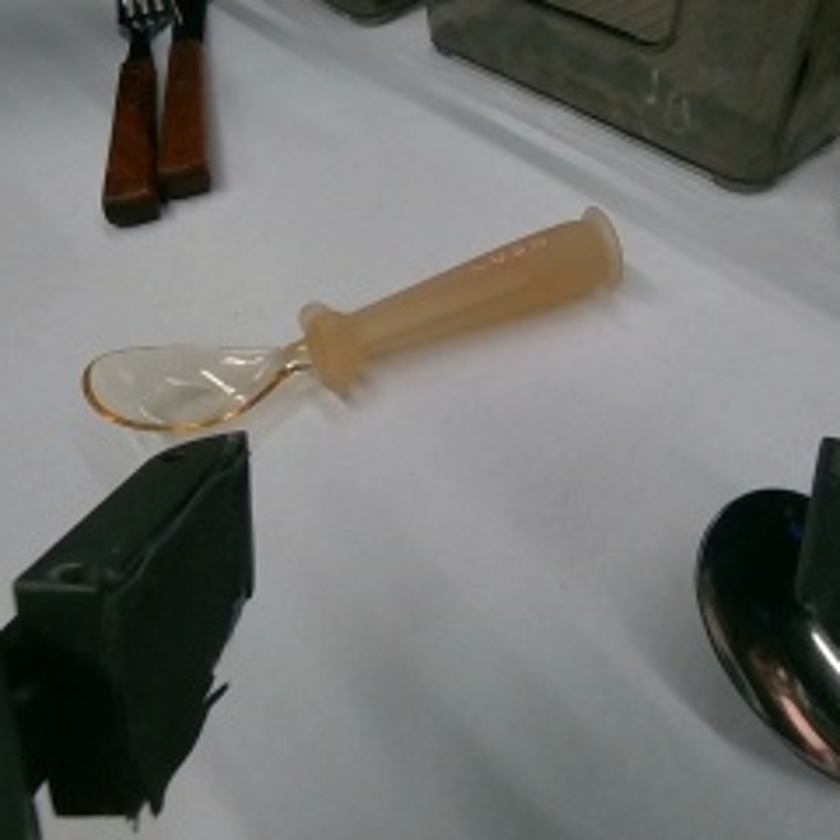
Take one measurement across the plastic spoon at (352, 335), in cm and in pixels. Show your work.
Physical size: about 13.3 cm
Endpoints: (98, 411), (618, 256)
Apparent size = sqrt((618 - 98)^2 + (411 - 256)^2) = 543 px
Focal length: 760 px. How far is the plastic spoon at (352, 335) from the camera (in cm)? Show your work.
Distance = focal length * physical size / apparent size = 760 * 13.3 / 543 = 18.6 cm
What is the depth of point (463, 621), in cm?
14.2
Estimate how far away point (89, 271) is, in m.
0.223
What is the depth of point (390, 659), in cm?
13.9
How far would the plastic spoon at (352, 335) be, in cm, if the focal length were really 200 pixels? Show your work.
Distance = focal length * physical size / apparent size = 200 * 13.3 / 543 = 4.9 cm
